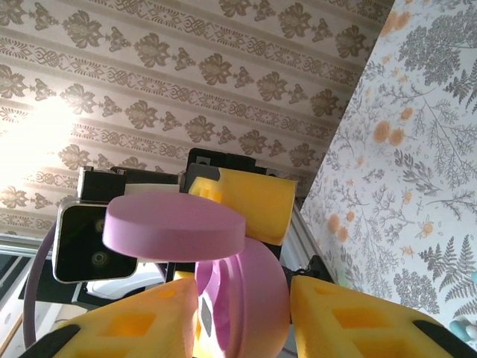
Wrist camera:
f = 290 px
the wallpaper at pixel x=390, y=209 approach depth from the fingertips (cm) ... 32
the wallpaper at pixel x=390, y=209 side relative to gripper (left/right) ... right
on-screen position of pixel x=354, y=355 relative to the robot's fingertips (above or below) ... below
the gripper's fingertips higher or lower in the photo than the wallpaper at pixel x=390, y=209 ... lower
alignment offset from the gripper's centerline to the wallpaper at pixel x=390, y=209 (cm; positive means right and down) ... [24, 16]
